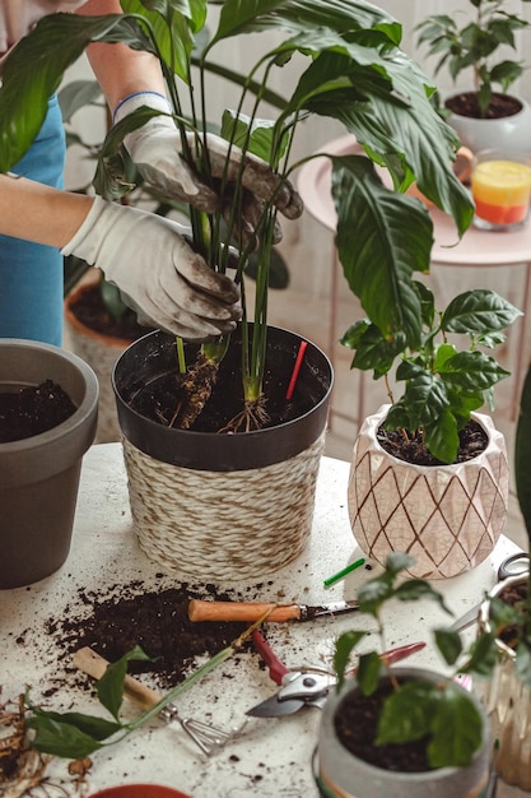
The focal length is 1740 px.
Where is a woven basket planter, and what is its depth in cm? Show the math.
Location: (223, 473)
Opposite edges: (218, 580), (233, 343)
Apparent span = √((233 − 218)² + (580 − 343)²) = 237 px
True span ≈ 22.2 cm
Distance = focal length × true span ÷ apparent span = 1740 × 22.2 ÷ 237 = 163.0 cm
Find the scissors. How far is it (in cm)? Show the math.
Location: (304, 680)
Opposite edges: (247, 710), (424, 645)
Apparent span = √((424 − 247)² + (710 − 645)²) = 189 px
True span ≈ 16.4 cm
Distance = focal length × true span ÷ apparent span = 1740 × 16.4 ÷ 189 = 151.0 cm
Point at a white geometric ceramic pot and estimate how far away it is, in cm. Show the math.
Location: (428, 504)
Opposite edges: (348, 492), (506, 515)
Apparent span = √((506 − 348)² + (515 − 492)²) = 160 px
True span ≈ 14.8 cm
Distance = focal length × true span ÷ apparent span = 1740 × 14.8 ÷ 160 = 160.9 cm
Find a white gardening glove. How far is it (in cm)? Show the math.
Location: (185, 181)
Opposite edges: (113, 119), (297, 217)
Apparent span = √((297 − 113)² + (217 − 119)²) = 208 px
True span ≈ 19.5 cm
Distance = focal length × true span ÷ apparent span = 1740 × 19.5 ÷ 208 = 163.1 cm
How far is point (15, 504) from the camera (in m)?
1.603
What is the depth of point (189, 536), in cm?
164.3
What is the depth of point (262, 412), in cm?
166.7
